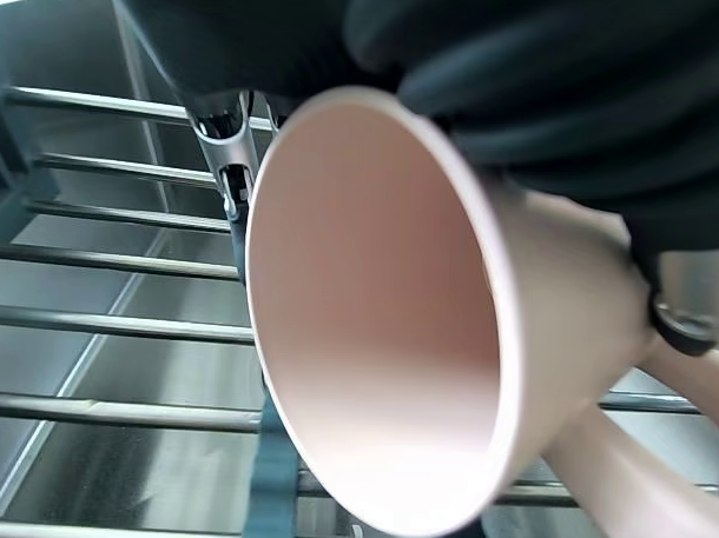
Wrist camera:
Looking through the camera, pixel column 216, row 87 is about eight centimetres away.
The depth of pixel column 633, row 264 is seven centimetres.
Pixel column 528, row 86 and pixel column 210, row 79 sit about six centimetres from each other.
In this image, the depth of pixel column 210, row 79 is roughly eight centimetres.
